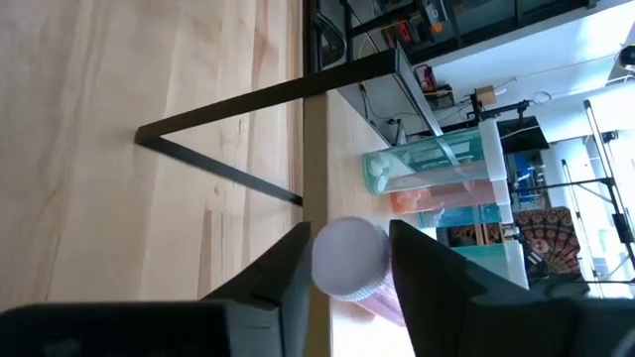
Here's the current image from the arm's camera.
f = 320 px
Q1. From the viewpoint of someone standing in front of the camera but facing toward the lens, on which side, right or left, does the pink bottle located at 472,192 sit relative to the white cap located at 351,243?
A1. left

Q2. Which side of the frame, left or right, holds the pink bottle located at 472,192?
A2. right

